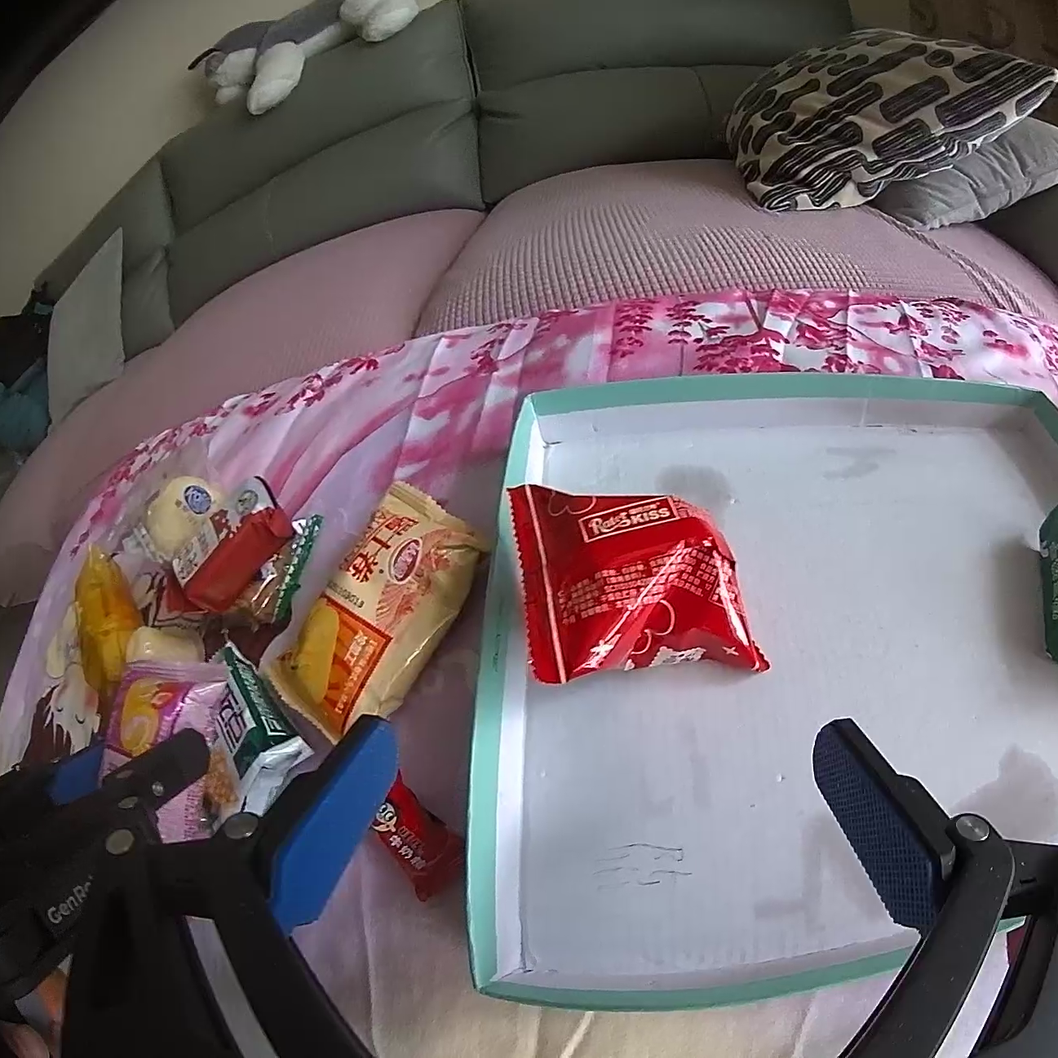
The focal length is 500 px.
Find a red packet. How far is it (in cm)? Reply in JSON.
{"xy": [633, 586], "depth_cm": 13.2}
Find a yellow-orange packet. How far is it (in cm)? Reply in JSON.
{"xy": [381, 600], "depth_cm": 17.1}
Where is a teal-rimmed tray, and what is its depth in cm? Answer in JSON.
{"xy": [502, 568], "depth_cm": 17.1}
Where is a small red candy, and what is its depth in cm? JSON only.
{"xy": [416, 837], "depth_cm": 13.6}
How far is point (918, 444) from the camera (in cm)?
21.0
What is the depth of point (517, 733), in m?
0.159
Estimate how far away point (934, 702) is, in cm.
14.5
